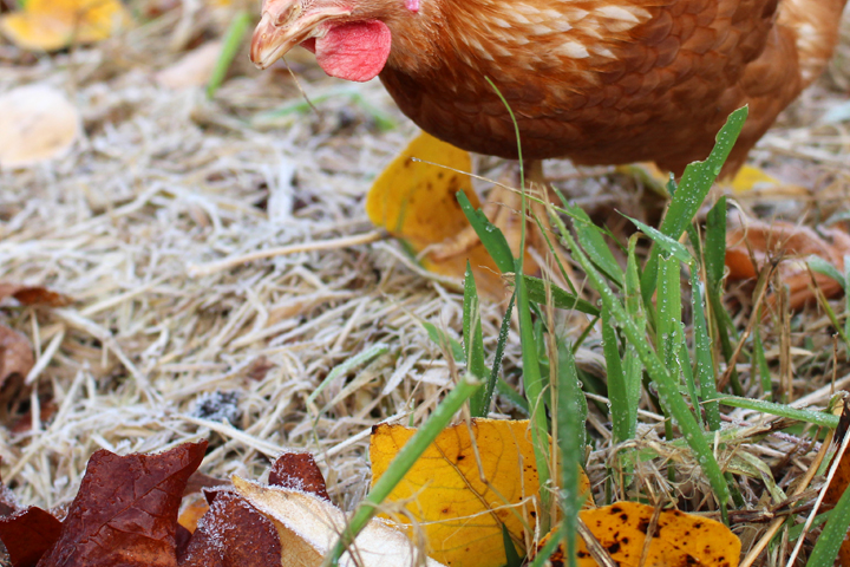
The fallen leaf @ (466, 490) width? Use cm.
That'd be about 5.2 centimetres.

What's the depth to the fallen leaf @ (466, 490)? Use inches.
Roughly 16.1 inches.

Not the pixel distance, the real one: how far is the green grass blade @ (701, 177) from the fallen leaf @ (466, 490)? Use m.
Just about 0.125 metres.

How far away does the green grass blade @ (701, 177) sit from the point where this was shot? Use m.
The depth is 0.423 metres.

